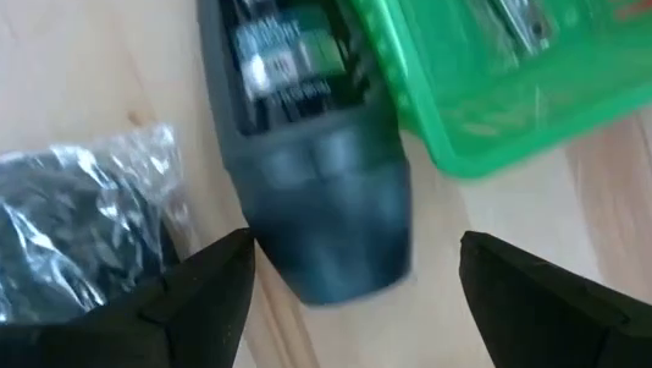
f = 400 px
The camera's distance to the green basket at pixel (503, 99) is greater than its distance to the dark tube at pixel (314, 198) by 2.4 cm.
From the lens, point (165, 110) is about 12.2 cm away.
The distance between the lens and point (92, 298) is 11.6 cm.
Measured from the camera, point (580, 226) sits behind point (11, 198) by 3.8 cm.
